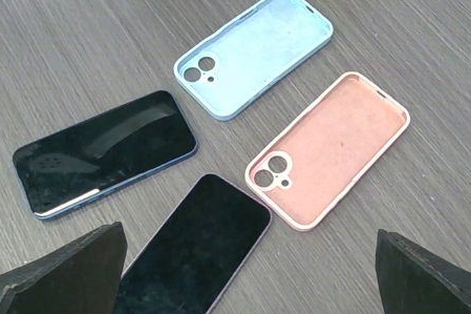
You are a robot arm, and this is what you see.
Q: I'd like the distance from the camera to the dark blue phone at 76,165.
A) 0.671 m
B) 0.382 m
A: B)
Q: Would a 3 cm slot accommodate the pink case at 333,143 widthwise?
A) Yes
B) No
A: B)
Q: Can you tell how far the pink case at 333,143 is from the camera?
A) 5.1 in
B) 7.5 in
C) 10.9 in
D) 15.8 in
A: D)
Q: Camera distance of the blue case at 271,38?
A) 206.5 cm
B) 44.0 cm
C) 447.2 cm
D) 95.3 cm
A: B)
